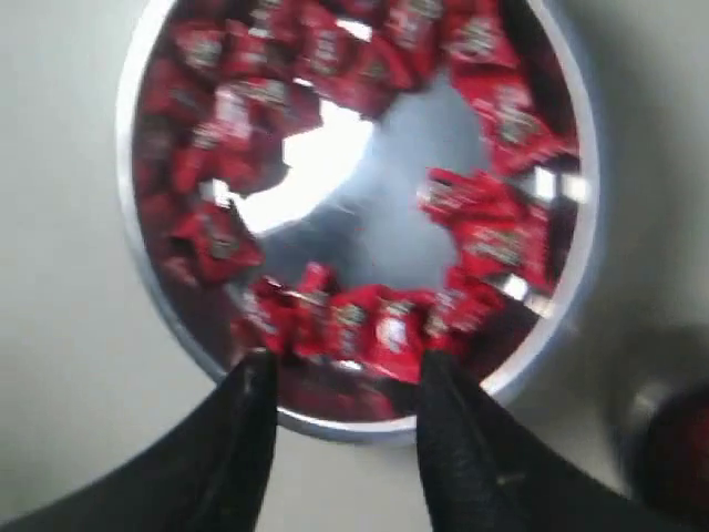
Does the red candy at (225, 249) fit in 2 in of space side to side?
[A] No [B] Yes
B
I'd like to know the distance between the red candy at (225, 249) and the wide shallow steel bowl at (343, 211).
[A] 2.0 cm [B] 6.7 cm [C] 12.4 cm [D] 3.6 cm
B
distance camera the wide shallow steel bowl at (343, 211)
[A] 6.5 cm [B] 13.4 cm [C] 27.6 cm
C
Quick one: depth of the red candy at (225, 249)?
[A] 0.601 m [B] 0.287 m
B
